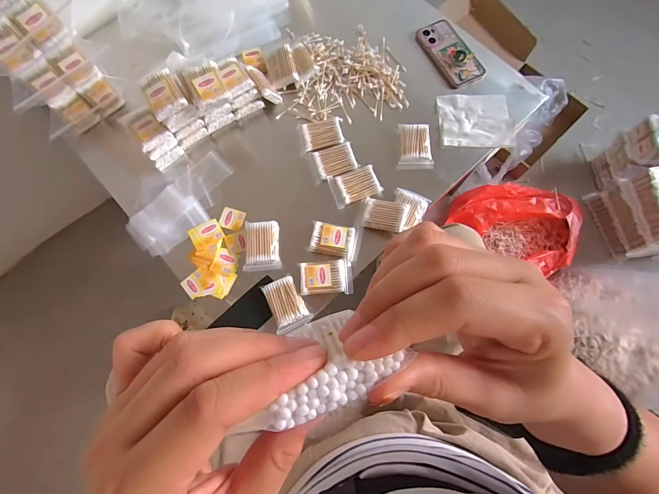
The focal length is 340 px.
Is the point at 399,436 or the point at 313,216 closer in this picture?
the point at 399,436

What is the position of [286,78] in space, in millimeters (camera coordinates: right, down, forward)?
(-85, -333, 676)

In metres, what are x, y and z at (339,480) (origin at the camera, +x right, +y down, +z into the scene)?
(0.010, 0.226, 0.331)

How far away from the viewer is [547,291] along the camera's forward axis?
141mm

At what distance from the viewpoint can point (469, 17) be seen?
109.7 cm

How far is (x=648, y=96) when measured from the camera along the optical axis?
1038 millimetres

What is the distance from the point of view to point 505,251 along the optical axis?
1.011m

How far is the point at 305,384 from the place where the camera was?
0.434ft

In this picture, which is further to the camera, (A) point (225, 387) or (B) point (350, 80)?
(B) point (350, 80)

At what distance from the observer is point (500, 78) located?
2.304ft

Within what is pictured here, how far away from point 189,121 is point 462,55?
0.547 m

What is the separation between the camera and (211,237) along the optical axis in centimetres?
60.7

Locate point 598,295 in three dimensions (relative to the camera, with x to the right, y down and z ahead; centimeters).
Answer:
(68.4, 12.2, 87.0)

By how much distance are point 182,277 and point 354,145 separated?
1.331ft

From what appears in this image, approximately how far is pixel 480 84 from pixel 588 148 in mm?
634

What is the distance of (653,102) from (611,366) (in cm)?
82.3

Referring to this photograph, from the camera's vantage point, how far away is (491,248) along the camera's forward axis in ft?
3.363

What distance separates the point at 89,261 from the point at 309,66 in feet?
2.977

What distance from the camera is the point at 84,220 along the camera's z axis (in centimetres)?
105.9

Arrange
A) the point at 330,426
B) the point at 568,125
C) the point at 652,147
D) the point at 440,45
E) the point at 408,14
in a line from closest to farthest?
1. the point at 330,426
2. the point at 440,45
3. the point at 408,14
4. the point at 652,147
5. the point at 568,125

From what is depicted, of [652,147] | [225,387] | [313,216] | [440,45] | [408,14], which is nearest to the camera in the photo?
[225,387]

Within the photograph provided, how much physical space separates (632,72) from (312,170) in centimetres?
115.3

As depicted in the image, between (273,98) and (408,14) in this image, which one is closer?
(273,98)
